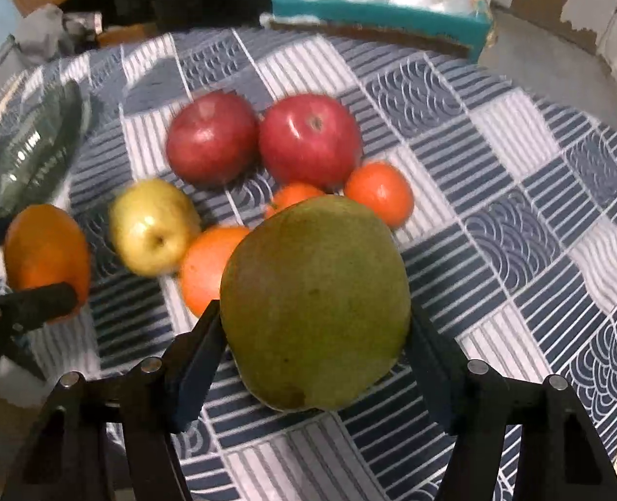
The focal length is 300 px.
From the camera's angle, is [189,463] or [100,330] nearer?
[189,463]

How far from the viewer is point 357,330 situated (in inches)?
3.30

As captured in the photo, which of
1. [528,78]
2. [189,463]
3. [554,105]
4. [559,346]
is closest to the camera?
[189,463]

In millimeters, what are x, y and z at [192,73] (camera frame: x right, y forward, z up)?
(-124, 259, 183)

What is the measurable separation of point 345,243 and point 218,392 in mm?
136

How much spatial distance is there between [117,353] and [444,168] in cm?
28.4

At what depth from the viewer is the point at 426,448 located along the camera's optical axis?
14.7 cm

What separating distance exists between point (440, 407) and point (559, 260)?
0.196 metres

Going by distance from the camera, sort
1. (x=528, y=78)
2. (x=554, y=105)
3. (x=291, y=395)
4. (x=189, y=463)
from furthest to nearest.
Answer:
(x=528, y=78) → (x=554, y=105) → (x=189, y=463) → (x=291, y=395)

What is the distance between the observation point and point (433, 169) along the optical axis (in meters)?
0.216

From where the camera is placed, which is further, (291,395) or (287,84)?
(287,84)

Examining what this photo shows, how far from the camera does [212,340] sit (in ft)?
0.309

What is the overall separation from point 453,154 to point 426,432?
20.7 cm

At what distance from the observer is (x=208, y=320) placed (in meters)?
0.098

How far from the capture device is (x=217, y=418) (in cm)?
15.6

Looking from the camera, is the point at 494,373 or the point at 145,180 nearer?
the point at 494,373

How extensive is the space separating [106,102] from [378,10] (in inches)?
15.44

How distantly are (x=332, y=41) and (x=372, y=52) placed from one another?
0.042 metres

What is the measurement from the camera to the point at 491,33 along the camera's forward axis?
0.310m

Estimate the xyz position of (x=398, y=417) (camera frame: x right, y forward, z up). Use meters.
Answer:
(0.054, 0.159, -0.103)

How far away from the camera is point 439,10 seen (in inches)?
11.84

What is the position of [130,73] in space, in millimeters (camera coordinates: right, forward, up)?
(-222, 275, 213)

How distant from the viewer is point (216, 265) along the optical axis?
0.152m
